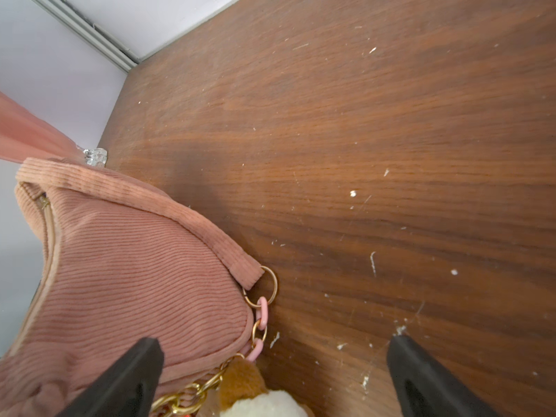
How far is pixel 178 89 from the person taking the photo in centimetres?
44.9

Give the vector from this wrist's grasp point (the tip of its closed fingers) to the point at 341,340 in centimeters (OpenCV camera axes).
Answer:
(4.5, 3.1, 6.3)

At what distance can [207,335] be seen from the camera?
6.46 inches

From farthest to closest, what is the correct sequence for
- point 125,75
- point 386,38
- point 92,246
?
point 125,75 > point 386,38 > point 92,246

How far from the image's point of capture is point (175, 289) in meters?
0.173

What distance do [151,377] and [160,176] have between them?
13.54 inches

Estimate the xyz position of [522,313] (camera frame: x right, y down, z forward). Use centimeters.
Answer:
(11.8, 4.8, 11.7)

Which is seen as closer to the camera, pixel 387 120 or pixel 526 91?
pixel 526 91

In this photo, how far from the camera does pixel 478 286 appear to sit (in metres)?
0.129

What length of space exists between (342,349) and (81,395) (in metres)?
0.139

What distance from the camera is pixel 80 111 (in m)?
0.599

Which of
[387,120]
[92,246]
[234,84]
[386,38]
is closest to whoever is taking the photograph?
[92,246]

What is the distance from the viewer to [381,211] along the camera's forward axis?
170 millimetres

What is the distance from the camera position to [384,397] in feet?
0.442

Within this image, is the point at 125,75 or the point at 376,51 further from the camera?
the point at 125,75

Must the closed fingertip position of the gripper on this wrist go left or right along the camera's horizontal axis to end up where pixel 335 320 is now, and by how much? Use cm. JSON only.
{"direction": "right", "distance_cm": 4.3}

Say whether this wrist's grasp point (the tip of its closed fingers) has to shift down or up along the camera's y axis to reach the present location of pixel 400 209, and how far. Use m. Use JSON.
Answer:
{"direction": "up", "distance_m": 0.051}

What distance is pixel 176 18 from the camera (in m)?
0.493

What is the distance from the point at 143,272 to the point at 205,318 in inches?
2.21

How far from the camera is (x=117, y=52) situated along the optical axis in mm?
633

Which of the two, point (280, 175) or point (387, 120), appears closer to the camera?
point (387, 120)

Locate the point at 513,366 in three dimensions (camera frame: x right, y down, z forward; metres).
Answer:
(0.109, 0.069, 0.112)

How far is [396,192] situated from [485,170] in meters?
0.048

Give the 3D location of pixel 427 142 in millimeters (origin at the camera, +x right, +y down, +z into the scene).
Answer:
(104, -43, 168)

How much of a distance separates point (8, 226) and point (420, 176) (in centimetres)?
77.9

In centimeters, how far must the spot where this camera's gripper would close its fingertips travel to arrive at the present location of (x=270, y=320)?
10.3

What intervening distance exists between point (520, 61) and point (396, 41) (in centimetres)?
9.1
